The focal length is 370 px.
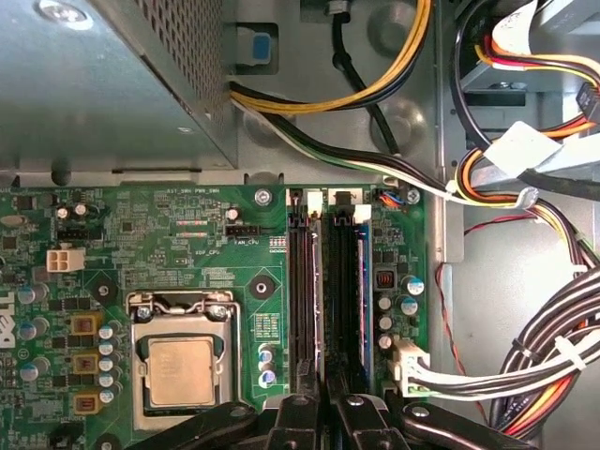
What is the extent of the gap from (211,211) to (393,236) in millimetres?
89

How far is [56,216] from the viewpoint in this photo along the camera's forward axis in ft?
0.573

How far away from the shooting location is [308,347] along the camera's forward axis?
174 millimetres

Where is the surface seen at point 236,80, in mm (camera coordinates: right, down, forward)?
(-30, -72, 177)

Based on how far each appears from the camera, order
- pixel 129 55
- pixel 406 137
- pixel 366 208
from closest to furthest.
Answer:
pixel 129 55
pixel 366 208
pixel 406 137

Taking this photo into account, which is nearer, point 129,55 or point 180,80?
point 129,55

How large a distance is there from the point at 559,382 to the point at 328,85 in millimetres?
162

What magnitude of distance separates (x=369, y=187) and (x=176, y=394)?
13.5 centimetres

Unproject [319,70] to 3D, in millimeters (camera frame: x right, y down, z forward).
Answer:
(11, -82, 191)

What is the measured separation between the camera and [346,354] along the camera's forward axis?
172 mm

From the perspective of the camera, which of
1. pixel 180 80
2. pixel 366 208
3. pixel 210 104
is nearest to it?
pixel 180 80

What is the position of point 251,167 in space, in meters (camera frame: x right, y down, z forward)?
(-0.024, -0.032, 0.190)

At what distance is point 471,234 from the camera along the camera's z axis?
19.7cm

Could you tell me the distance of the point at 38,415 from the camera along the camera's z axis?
0.576 ft

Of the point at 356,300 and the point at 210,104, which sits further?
the point at 356,300

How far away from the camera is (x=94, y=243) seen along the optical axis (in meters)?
0.177

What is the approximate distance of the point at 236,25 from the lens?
0.188m

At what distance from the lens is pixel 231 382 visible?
175mm

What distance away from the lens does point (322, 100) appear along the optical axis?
192 mm

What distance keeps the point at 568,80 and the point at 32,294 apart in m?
0.268

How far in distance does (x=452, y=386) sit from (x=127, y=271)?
0.152 m

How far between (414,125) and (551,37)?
0.070m

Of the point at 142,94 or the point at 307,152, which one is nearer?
the point at 142,94
